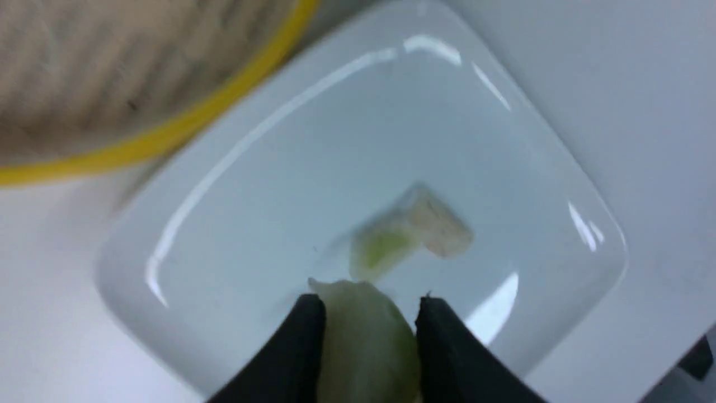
(1) Please compare the pale green dumpling at [367, 342] and the plate at [268, 168] and say which is nearer to the camera.
Solution: the pale green dumpling
(2) distance camera the spot at [292, 112]
Solution: roughly 0.262 m
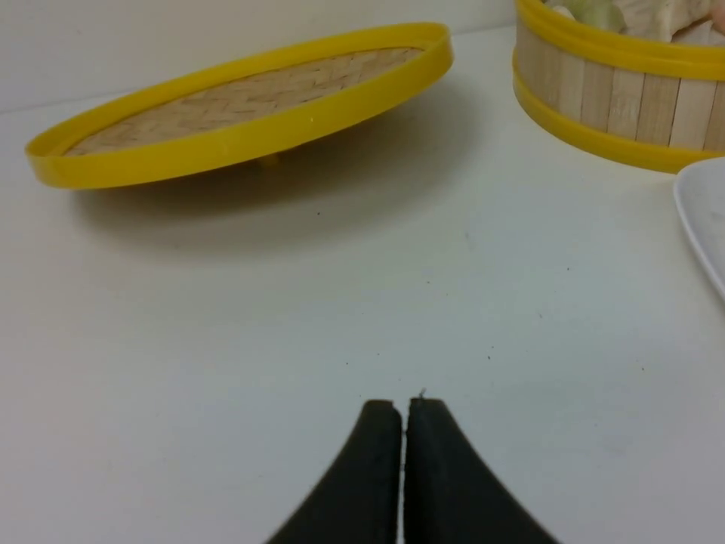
(3) Please compare the spot at [489, 261] and the spot at [69, 64] and say which is nearer to the camera.
Solution: the spot at [489, 261]
(4) distance camera the spot at [668, 120]
Solution: roughly 0.368 m
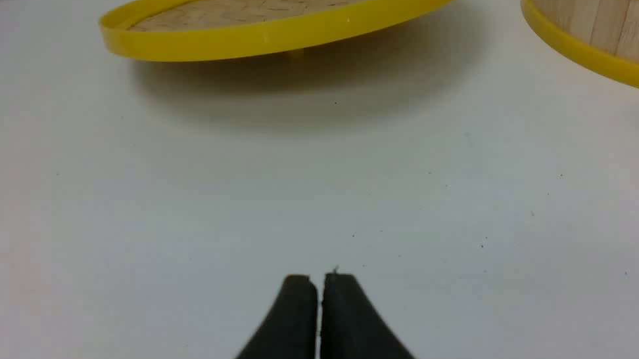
(5) Please compare the spot at [32, 82] and the basket at [619, 25] and say which is nearer to the camera.
Solution: the basket at [619, 25]
(6) distance camera the spot at [156, 252]
Solution: roughly 0.306 m
